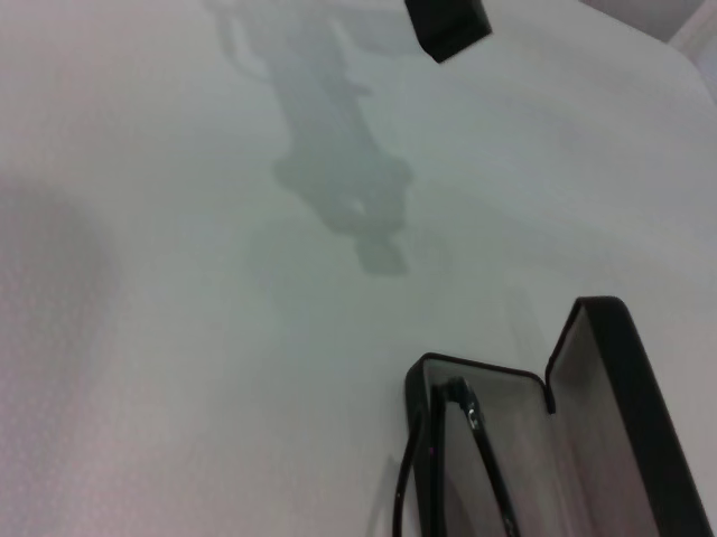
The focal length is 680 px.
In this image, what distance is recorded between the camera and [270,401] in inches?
10.30

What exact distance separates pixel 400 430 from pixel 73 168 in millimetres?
176

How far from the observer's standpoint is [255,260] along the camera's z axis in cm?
30.0

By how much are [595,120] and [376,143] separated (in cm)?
21.8

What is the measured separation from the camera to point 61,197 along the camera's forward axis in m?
0.278

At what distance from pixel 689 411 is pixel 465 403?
0.163 m

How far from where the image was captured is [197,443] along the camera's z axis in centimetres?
24.0

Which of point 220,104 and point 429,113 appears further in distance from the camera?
point 429,113

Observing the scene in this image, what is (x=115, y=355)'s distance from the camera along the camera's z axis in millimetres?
247

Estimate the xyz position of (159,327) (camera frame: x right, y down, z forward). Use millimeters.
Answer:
(-79, 22, 261)

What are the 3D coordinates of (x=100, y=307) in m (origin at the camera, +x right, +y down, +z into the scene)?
(-0.100, 0.013, 0.256)

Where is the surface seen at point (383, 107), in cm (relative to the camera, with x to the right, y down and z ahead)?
(1.1, -10.0, 41.6)

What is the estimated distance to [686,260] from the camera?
0.456 meters

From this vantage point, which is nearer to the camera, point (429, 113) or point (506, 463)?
point (506, 463)

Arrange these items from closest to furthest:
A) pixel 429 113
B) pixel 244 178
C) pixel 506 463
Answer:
pixel 506 463, pixel 244 178, pixel 429 113

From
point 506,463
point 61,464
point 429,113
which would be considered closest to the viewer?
point 61,464

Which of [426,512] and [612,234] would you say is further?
[612,234]

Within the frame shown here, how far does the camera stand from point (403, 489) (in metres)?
0.258

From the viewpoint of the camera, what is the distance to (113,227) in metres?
0.280

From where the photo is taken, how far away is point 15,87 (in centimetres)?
30.2

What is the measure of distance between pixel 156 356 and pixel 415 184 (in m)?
0.186

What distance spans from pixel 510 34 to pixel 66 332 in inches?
17.07

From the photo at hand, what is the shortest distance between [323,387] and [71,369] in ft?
0.308
